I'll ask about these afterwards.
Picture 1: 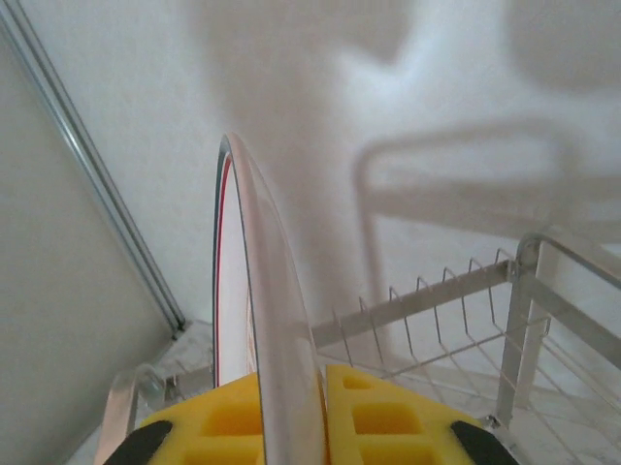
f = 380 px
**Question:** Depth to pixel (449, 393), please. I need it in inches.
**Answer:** Estimated at 25.8 in.

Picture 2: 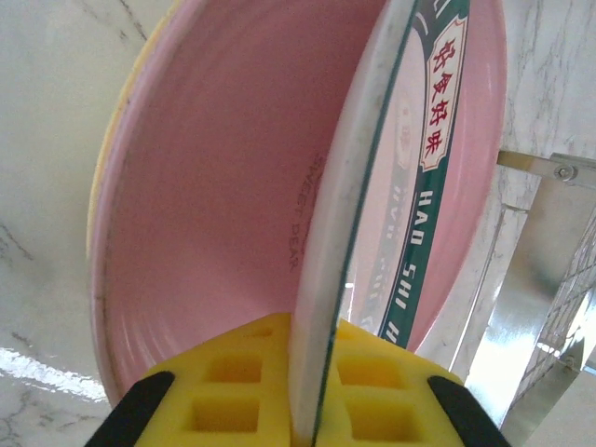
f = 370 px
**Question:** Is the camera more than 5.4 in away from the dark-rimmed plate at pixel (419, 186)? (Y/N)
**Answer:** Y

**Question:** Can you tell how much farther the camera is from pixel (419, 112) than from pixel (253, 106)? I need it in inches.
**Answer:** 1.7 in more distance.

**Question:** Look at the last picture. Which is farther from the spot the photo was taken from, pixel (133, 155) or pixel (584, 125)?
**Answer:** My answer is pixel (584, 125).

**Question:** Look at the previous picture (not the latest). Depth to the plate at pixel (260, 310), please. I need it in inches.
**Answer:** Maybe 2.6 in.

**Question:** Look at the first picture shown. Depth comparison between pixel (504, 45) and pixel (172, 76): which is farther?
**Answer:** Farther: pixel (172, 76)

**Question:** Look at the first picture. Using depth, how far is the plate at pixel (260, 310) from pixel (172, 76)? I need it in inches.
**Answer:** Estimated: 21.9 in.

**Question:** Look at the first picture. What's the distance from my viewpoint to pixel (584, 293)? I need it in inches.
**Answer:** It's roughly 17.7 in from the lens.

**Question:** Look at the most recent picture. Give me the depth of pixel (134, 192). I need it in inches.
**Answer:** Roughly 3.6 in from the viewpoint.

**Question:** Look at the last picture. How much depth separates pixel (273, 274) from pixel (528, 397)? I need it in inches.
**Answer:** It's 12.0 in deeper.

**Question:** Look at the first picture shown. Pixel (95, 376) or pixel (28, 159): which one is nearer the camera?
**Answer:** Pixel (28, 159), I think.

